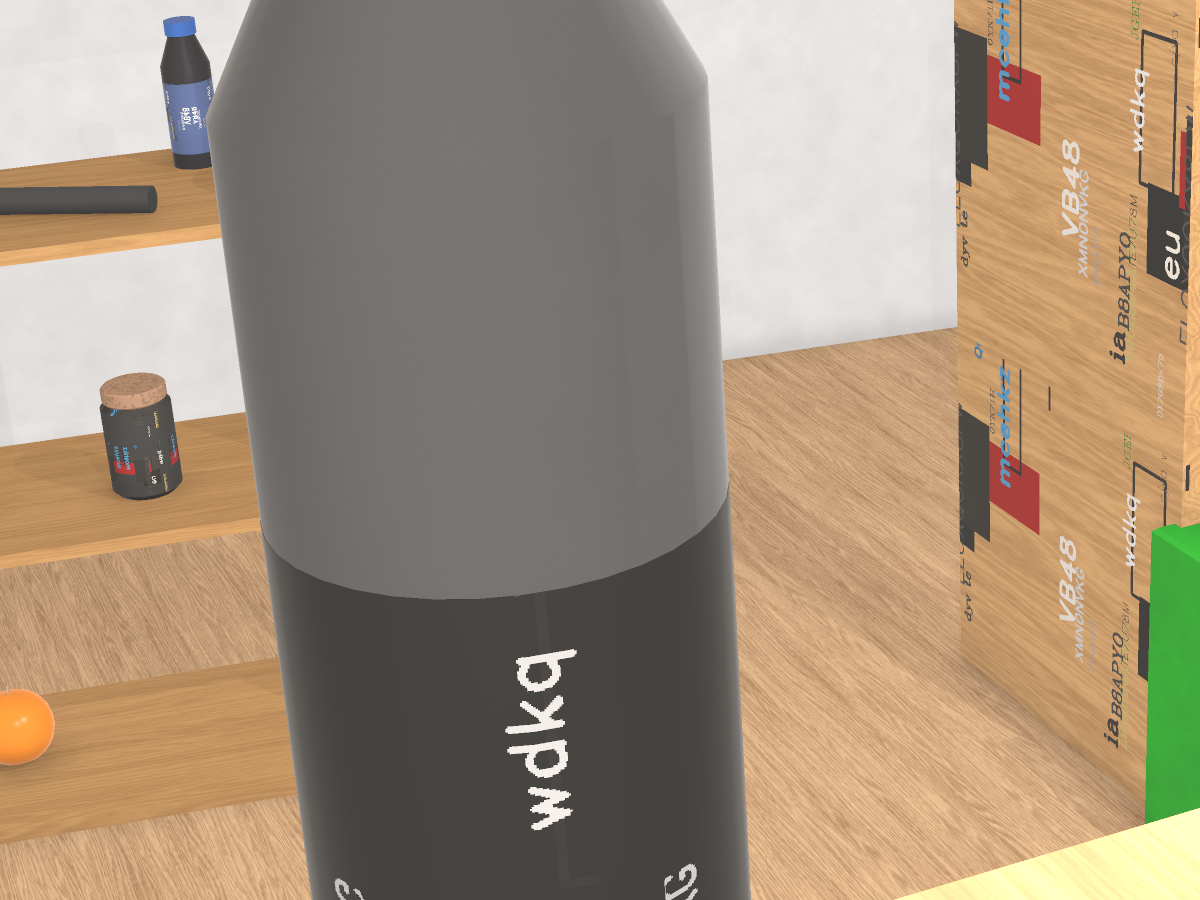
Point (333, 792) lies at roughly 18 inches from the camera.
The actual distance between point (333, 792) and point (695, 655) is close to 3 inches.
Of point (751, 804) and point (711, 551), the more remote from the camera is point (751, 804).
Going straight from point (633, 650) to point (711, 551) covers 1 inch.
